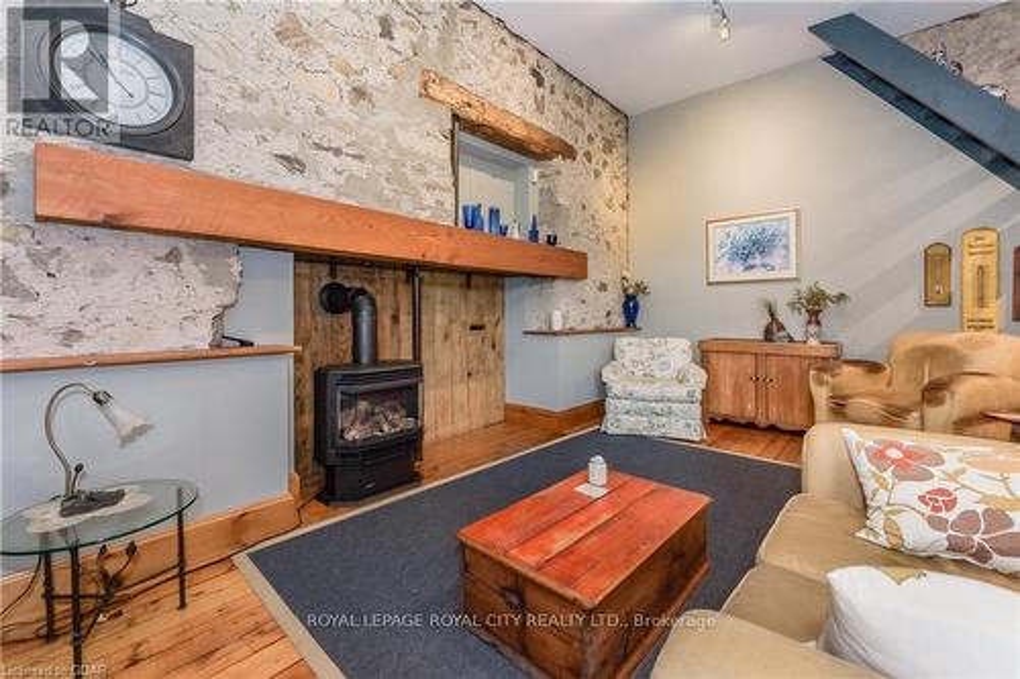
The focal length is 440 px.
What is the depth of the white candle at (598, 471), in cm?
186.7
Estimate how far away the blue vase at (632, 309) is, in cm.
506.2
